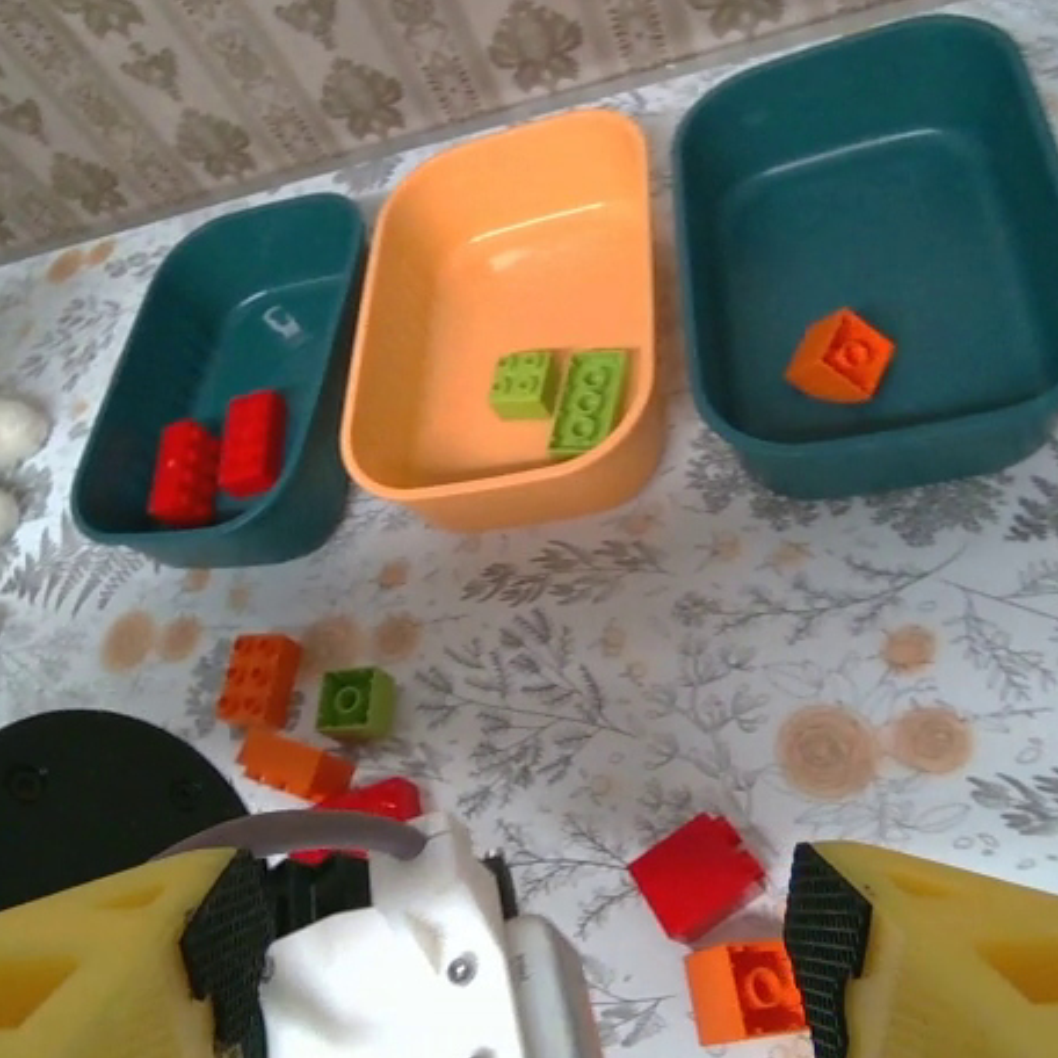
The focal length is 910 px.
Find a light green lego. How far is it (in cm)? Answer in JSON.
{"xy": [525, 379], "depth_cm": 49.1}
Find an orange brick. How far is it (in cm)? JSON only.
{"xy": [743, 989], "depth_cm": 32.2}
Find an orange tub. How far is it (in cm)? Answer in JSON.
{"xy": [516, 240], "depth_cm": 57.1}
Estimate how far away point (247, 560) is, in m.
0.512
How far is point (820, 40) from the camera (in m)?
0.579
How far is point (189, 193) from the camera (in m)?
0.788
